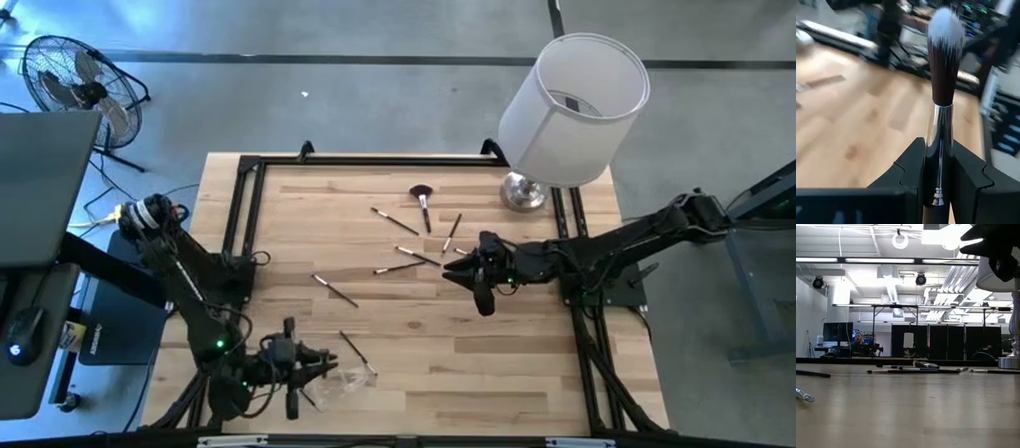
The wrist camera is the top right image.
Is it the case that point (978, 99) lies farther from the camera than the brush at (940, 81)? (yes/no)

yes

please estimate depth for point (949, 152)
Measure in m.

about 0.083 m

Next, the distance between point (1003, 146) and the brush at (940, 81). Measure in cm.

about 74.1 cm

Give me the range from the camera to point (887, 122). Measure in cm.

about 45.9 cm

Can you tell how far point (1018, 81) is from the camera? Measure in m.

about 3.256 m

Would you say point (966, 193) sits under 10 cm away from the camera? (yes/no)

yes

